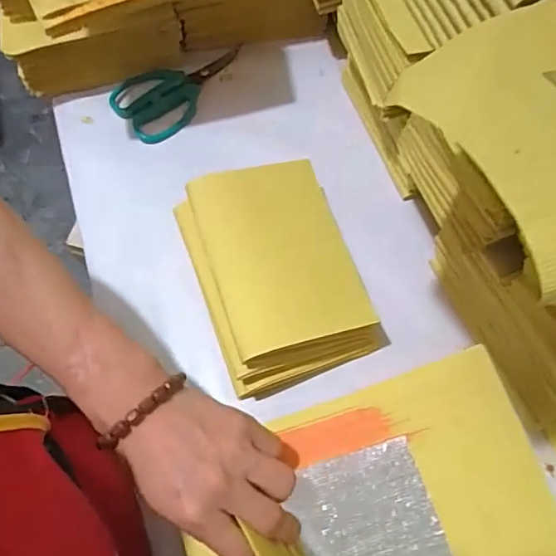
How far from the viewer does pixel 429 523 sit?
0.343 m

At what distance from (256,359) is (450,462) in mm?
149

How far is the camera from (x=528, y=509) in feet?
1.096

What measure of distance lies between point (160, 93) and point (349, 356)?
345 mm

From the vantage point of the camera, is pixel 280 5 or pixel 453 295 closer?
pixel 453 295

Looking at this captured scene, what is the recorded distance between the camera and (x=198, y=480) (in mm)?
286

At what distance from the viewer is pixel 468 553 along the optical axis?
336 millimetres

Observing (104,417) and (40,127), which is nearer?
(104,417)

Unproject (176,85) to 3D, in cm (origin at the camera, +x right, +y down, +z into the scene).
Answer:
(-10.9, -20.6, 56.8)

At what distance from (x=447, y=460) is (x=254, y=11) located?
1.553ft

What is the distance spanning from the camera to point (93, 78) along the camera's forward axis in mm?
566

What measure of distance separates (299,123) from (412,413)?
0.328 m

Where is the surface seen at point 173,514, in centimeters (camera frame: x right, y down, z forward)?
(-5.6, 12.6, 28.4)

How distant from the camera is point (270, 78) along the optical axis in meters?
0.581

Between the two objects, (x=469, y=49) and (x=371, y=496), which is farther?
(x=371, y=496)

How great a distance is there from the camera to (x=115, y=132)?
56.0 centimetres

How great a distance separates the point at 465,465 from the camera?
0.353 metres

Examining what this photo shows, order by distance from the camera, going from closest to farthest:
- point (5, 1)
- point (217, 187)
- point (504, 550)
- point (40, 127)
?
point (504, 550) < point (217, 187) < point (5, 1) < point (40, 127)

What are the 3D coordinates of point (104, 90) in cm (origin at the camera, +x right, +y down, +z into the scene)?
(-18.7, -20.2, 57.3)

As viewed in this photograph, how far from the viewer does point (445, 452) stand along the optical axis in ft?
1.177

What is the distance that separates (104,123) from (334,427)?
393 millimetres

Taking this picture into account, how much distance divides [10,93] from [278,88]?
1.617 metres

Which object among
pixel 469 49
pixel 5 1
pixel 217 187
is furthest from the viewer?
pixel 5 1
